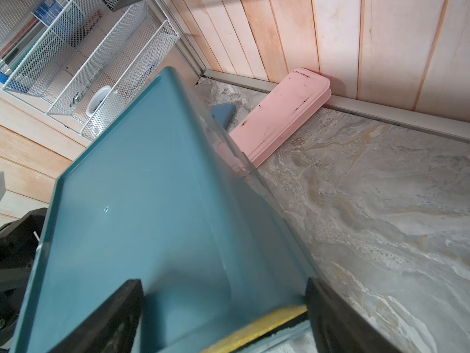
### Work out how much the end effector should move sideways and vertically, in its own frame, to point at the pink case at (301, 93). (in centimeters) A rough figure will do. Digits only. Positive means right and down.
(13, -5)

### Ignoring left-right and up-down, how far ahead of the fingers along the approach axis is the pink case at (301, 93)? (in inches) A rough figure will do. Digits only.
12

